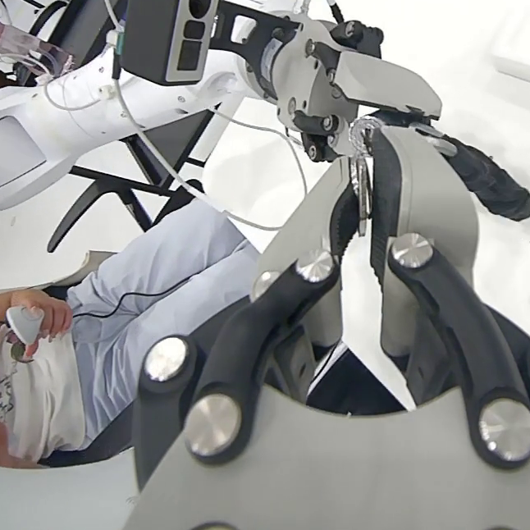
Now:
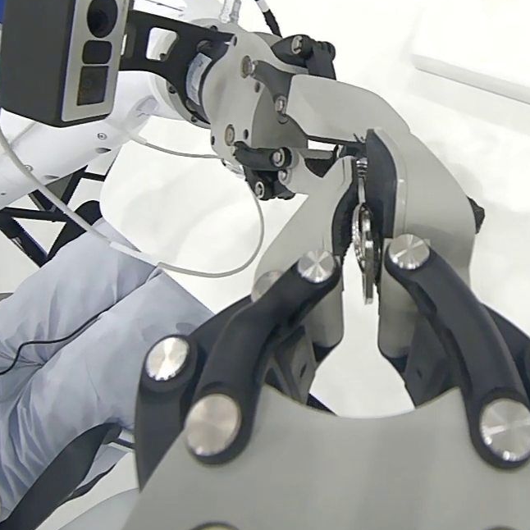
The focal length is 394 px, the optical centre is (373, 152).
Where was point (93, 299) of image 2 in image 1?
[187, 262]
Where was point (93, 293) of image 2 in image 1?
[188, 257]
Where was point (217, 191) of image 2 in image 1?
[303, 174]
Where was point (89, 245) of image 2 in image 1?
[188, 214]
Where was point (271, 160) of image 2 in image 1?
moved
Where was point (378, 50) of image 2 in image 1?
[461, 52]
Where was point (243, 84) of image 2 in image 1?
moved
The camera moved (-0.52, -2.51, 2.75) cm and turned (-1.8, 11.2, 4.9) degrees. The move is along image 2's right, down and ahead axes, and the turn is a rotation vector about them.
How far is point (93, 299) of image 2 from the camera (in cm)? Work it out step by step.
Match in image 1: (187, 262)
Lens distortion: too large to triangulate
Estimated depth ≈ 66.8 cm
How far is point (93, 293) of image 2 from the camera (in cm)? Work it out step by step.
Match in image 1: (188, 257)
Lens distortion: too large to triangulate
Estimated depth ≈ 67.0 cm
